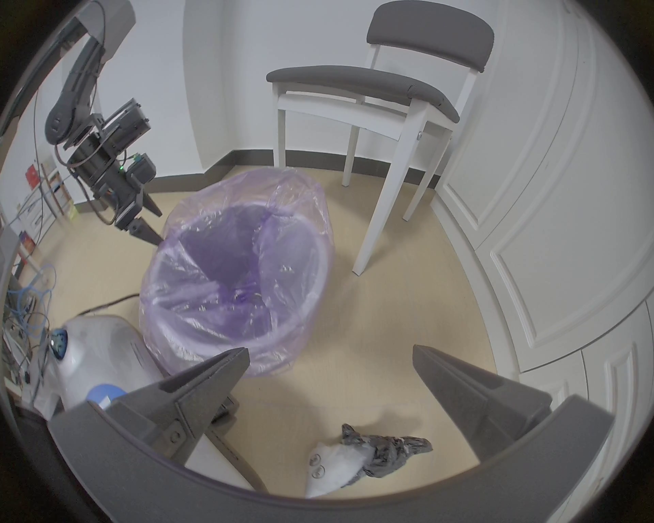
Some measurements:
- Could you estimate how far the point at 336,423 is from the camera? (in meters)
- About 0.265m
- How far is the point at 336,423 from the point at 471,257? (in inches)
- About 25.4in
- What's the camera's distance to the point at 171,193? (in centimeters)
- About 67.1cm
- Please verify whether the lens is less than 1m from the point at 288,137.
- Yes
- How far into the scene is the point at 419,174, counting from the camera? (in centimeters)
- About 84.8cm
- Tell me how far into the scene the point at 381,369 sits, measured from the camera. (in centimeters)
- About 33.9cm
